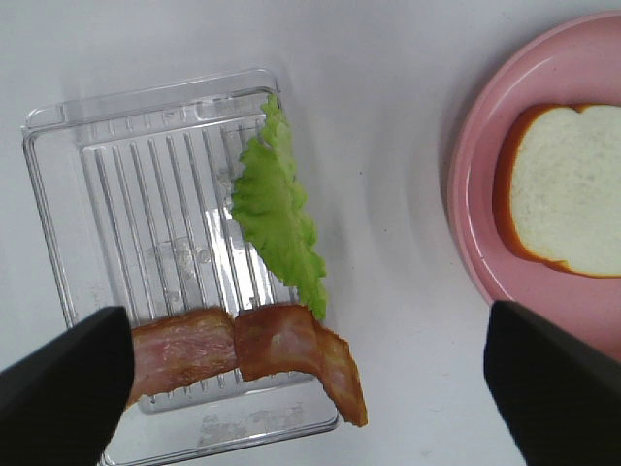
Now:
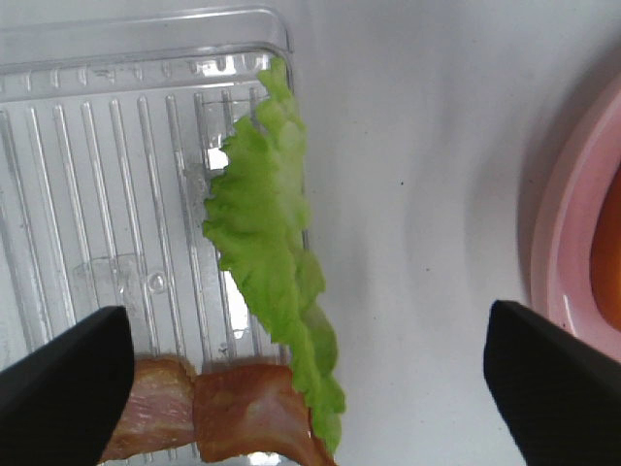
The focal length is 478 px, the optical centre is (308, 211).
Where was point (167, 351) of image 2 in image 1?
[213, 304]
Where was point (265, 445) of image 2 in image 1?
[285, 365]
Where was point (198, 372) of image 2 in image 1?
[235, 316]
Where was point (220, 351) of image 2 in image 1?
[249, 300]
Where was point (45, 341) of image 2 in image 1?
[128, 303]
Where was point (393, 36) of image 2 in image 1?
[344, 79]
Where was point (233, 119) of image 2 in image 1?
[246, 141]
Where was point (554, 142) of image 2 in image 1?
[458, 136]
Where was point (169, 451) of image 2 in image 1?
[218, 377]
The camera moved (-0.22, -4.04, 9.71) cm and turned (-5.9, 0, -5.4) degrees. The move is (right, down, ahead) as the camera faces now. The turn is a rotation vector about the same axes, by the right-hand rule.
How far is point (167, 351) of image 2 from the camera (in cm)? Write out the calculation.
Match in image 1: (213, 304)
Lens distortion: small
With the camera's turn undone = (213, 304) rotated by (5.9, 0, 5.4) degrees = (208, 245)
Shift in y = 245 - 351 = -106 px
Pixels from centre = 245 - 211 = 34 px
Depth = (focal length * move down - pixels from centre * move ahead) / shift = (478 * (-4.04) - 34 * 9.71) / (-106) = (-1931.12 - 330.14) / (-106) = -2261.26 / (-106) = 21.3 cm
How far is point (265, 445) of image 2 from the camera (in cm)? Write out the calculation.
Match in image 1: (285, 365)
Lens distortion: small
With the camera's turn undone = (285, 365) rotated by (5.9, 0, 5.4) degrees = (274, 310)
Shift in y = 310 - 445 = -135 px
Pixels from centre = 310 - 211 = 99 px
Depth = (focal length * move down - pixels from centre * move ahead) / shift = (478 * (-4.04) - 99 * 9.71) / (-135) = (-1931.12 - 961.29) / (-135) = -2892.41 / (-135) = 21.4 cm
